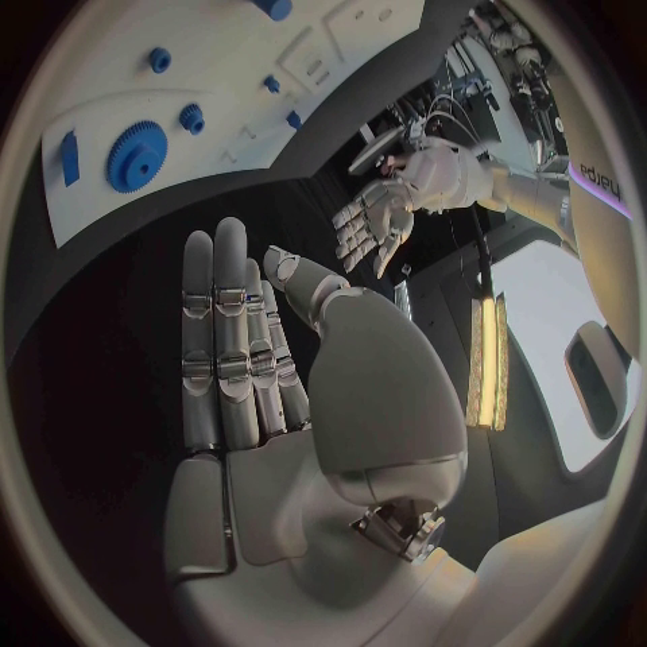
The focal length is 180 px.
- real distance point 175,182 to point 390,132: 165.0 cm
- greater camera distance (point 198,169, point 390,132): point 390,132
- point 193,152 range from camera: 15.0 cm
- point 214,177/point 175,182 closer to camera: point 175,182
- range point 193,152 to point 278,165: 27.9 cm
